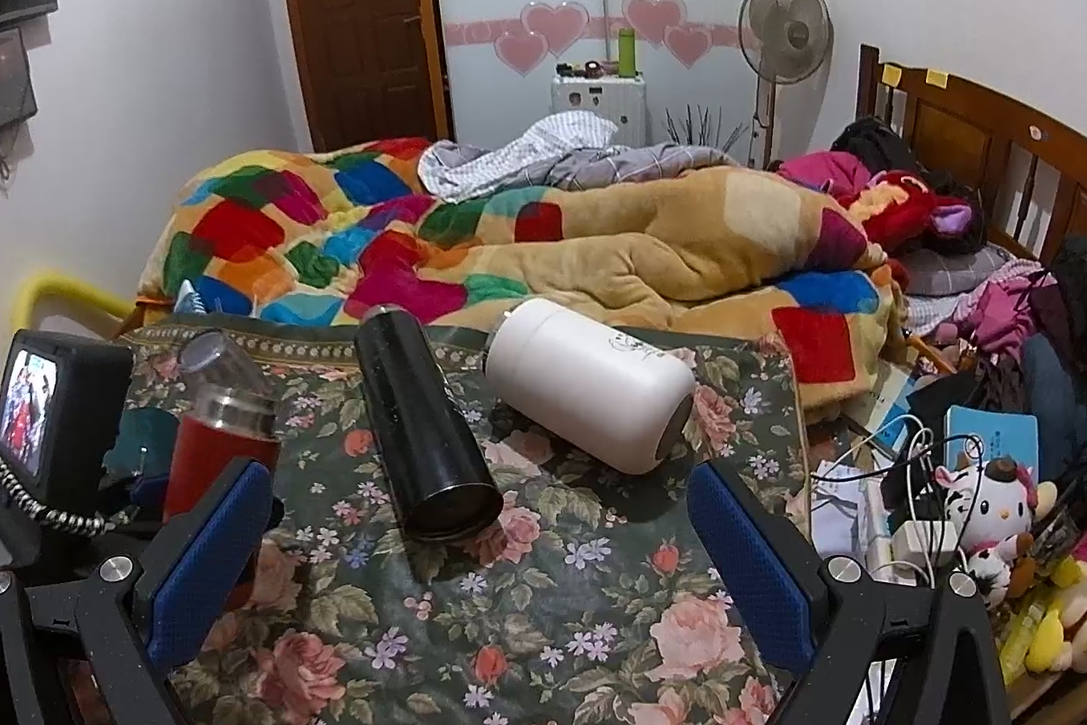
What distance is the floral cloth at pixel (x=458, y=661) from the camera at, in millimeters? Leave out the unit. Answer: 231
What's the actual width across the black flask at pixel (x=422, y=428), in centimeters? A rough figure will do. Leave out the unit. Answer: 6
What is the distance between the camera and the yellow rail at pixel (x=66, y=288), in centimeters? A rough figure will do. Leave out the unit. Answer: 107
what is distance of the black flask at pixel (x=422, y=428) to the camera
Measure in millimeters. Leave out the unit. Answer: 300
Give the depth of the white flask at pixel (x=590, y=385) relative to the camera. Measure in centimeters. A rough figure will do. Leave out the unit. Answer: 30
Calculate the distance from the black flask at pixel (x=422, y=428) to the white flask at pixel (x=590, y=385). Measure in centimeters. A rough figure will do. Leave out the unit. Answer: 11
